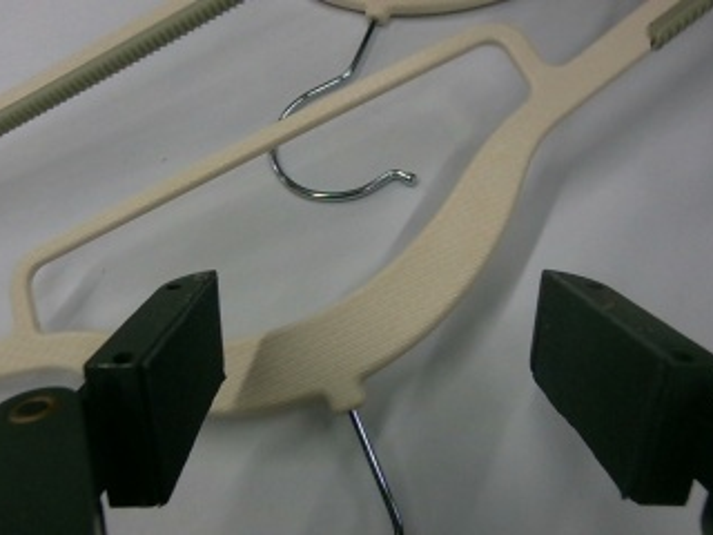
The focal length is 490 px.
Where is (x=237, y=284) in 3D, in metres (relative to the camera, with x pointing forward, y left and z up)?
(0.142, 0.035, -0.005)

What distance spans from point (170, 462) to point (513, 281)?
96mm

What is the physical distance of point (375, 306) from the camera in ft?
0.401

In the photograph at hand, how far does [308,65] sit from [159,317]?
0.130m

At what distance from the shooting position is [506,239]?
0.448 feet

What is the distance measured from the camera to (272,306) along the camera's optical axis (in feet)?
0.452

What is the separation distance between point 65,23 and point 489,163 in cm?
20.2

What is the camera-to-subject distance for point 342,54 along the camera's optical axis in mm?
177

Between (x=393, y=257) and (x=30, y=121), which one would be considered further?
(x=30, y=121)

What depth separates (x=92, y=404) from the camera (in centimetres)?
6.5

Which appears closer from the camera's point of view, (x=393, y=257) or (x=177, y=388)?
(x=177, y=388)

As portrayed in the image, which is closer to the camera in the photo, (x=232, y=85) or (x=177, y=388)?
(x=177, y=388)

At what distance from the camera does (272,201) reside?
15.3 centimetres

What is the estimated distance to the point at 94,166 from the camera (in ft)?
0.561

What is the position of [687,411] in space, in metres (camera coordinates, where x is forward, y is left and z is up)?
(0.065, -0.044, -0.019)

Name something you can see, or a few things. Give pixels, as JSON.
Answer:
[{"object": "wire hook", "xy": [342, 195]}]

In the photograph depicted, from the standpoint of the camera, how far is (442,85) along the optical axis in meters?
0.163

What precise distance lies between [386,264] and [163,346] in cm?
7.9
